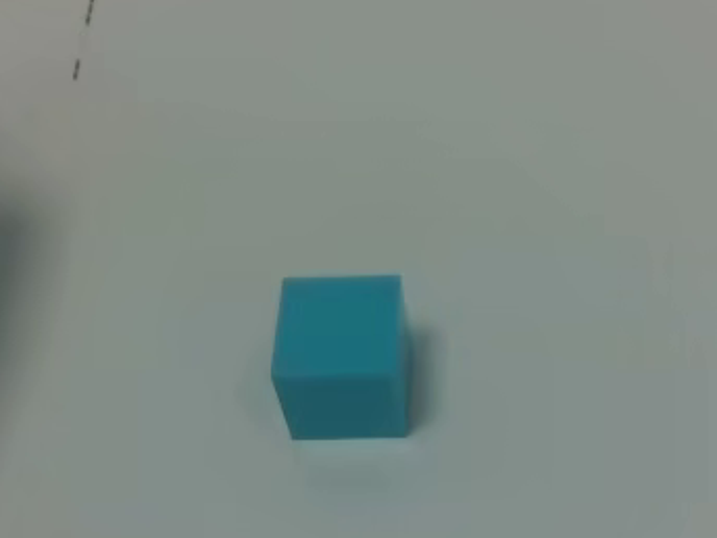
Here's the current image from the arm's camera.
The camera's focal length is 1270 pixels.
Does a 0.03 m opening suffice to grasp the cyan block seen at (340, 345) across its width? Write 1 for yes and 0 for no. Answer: 0
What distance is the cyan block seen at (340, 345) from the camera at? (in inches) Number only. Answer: 16.0
